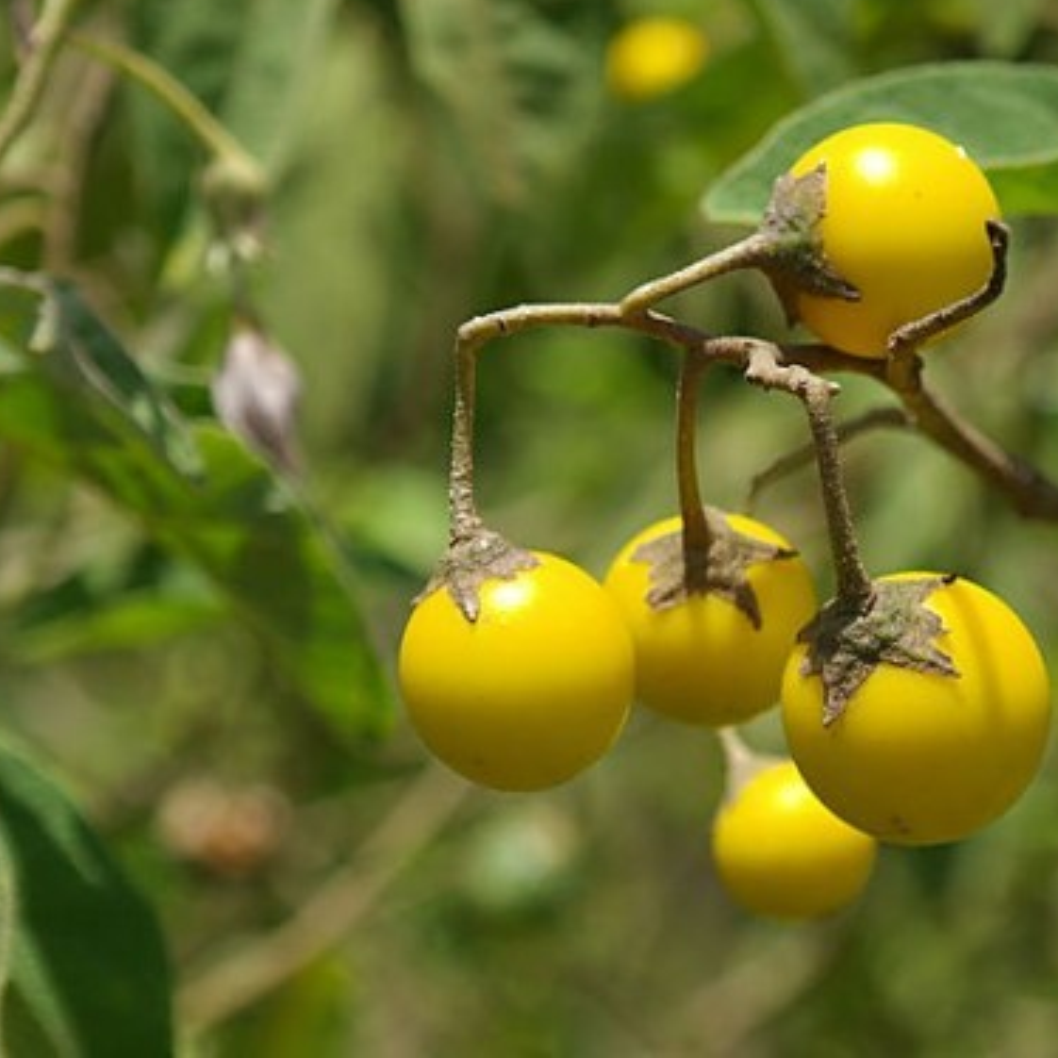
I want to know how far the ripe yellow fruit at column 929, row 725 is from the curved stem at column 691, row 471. Close to 2 centimeters.
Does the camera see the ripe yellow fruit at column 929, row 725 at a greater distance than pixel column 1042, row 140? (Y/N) N.
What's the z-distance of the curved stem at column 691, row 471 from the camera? Somewhere near 18 centimeters.
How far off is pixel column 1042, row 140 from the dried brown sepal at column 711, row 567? Approximately 3 centimeters.
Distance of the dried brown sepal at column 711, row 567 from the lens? Roughly 19 centimeters.
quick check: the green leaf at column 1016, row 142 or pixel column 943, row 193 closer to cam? That would be pixel column 943, row 193.
